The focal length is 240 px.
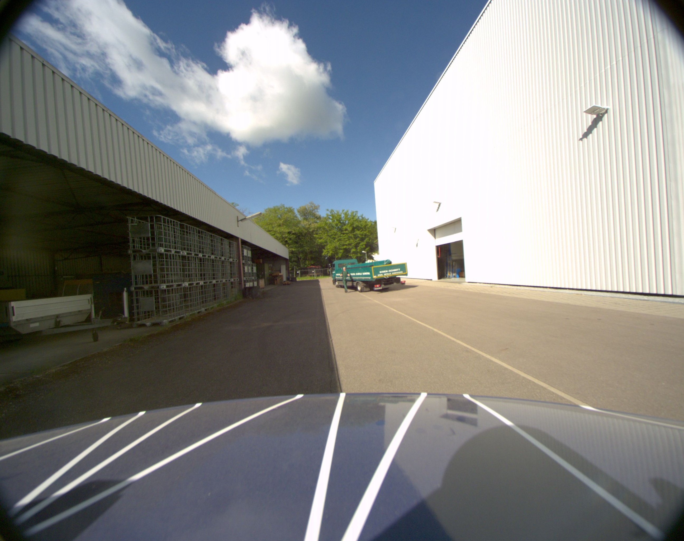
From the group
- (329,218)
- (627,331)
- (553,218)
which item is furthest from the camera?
(329,218)

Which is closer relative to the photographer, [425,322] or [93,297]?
[425,322]

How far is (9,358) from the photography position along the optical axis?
5.42m

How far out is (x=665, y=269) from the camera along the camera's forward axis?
21.7 feet

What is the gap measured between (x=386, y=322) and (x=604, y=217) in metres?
7.98

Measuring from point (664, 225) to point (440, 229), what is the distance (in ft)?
44.3

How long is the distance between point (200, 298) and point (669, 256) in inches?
629

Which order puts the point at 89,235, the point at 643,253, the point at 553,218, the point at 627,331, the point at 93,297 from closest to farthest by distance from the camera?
the point at 627,331 < the point at 643,253 < the point at 93,297 < the point at 553,218 < the point at 89,235

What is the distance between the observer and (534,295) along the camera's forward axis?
31.8 feet

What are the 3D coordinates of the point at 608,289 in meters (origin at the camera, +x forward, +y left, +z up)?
(7.93, -8.75, -0.52)

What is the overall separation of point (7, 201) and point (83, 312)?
24.4 feet

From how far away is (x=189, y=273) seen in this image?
967 cm

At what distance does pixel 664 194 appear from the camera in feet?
21.4

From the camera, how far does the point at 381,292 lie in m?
16.6

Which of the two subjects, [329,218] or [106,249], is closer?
[106,249]

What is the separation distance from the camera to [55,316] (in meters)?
5.81

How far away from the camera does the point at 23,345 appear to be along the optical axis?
6.50m

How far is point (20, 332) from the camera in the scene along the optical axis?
5151mm

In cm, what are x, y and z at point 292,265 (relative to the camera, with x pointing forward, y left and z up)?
(5180, 1100, 173)

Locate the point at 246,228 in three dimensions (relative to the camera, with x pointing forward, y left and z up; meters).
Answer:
(16.88, 6.80, 3.11)

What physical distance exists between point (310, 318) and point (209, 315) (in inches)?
187

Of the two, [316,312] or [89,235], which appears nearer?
[316,312]

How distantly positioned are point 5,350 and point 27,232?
11.4 m
